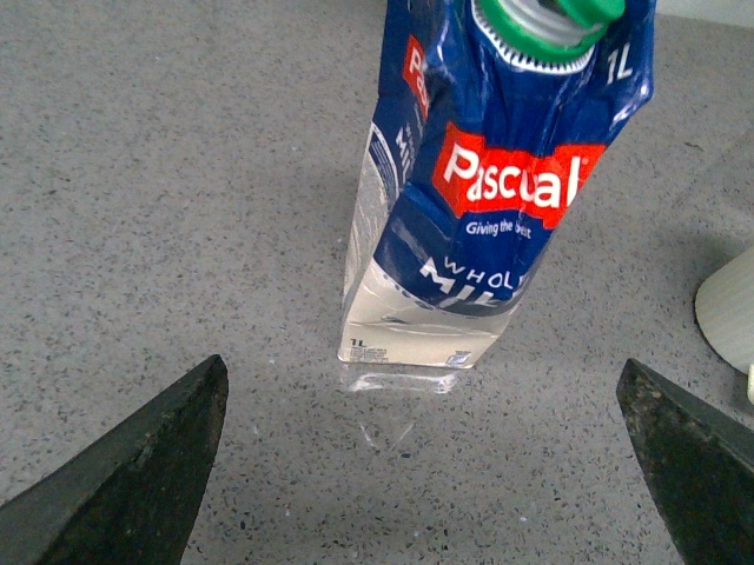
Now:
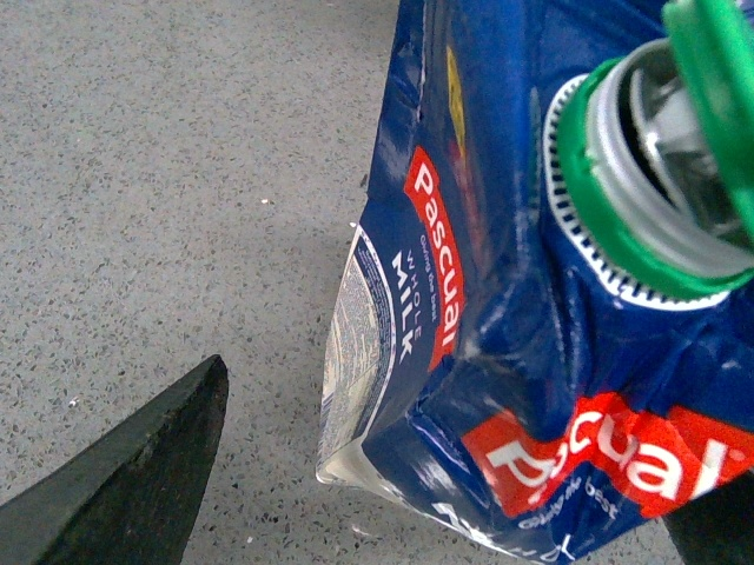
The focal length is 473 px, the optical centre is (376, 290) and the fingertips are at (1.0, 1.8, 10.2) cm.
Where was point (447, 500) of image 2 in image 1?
[428, 256]
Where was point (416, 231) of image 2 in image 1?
[411, 104]
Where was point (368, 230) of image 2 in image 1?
[378, 123]
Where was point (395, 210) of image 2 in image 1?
[397, 99]
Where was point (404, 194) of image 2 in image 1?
[403, 82]
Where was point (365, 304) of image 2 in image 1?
[377, 189]
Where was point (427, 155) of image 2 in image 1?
[415, 39]
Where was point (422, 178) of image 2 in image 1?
[414, 60]
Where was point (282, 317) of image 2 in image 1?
[309, 237]
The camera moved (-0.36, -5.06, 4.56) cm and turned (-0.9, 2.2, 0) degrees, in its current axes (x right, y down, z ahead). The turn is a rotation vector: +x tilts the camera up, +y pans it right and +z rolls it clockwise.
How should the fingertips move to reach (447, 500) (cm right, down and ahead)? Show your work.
In image 1: (428, 256)
Lens distortion: small
Without the rotation = (428, 256) rotated by (0.9, -2.2, 0) degrees = (410, 249)
Disparity in y = 249 − 500 = -251 px
Pixels from centre = 249 − 290 = -41 px
Depth = (focal length × move down − pixels from centre × move ahead) ÷ disparity = (473 × (-5.06) − (-41) × 4.56) ÷ (-251) = (-2393.38 − (-186.96)) ÷ (-251) = -2206.42 ÷ (-251) = 8.8 cm
Right of the camera = (x − centre x) × depth ÷ focal length = (447 − 376) × 8.8 ÷ 473 = 1.3 cm
Down from the camera = (y − centre y) × depth ÷ focal length = (500 − 290) × 8.8 ÷ 473 = 3.9 cm
From the fingertips = (right, down, depth) − fingertips = (1.3, 3.9, 8.8) − (1.0, 1.8, 10.2) = (0.3, 2.1, -1.4) cm
If I closed now, would that point be between the fingertips? maybe
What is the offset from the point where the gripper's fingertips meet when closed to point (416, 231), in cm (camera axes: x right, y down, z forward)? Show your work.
In image 1: (411, 104)
Lens distortion: small
Without the rotation = (411, 104) rotated by (0.9, -2.2, 0) degrees = (393, 96)
Disparity in y = 96 − 231 = -135 px
Pixels from centre = 96 − 290 = -194 px
Depth = (focal length × move down − pixels from centre × move ahead) ÷ disparity = (473 × (-5.06) − (-194) × 4.56) ÷ (-135) = (-2393.38 − (-884.64)) ÷ (-135) = -1508.74 ÷ (-135) = 11.2 cm
Right of the camera = (x − centre x) × depth ÷ focal length = (416 − 376) × 11.2 ÷ 473 = 0.9 cm
Down from the camera = (y − centre y) × depth ÷ focal length = (231 − 290) × 11.2 ÷ 473 = -1.4 cm
From the fingertips = (right, down, depth) − fingertips = (0.9, -1.4, 11.2) − (1.0, 1.8, 10.2) = (-0.1, -3.2, 1.0) cm
If I closed now, would that point be between the fingertips? no
